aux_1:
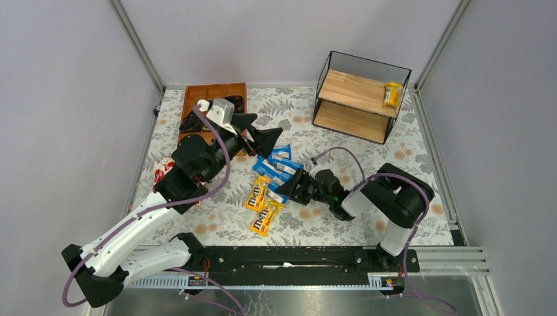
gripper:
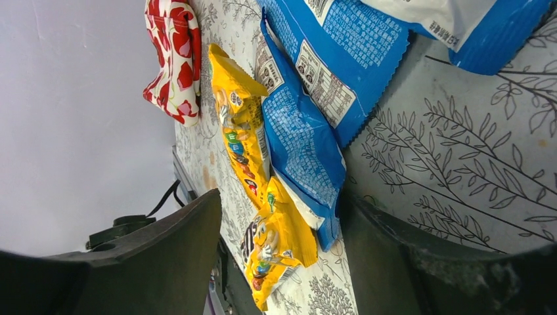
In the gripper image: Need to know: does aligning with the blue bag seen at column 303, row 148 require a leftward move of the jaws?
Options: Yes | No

No

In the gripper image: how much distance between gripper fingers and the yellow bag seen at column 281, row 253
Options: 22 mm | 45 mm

45 mm

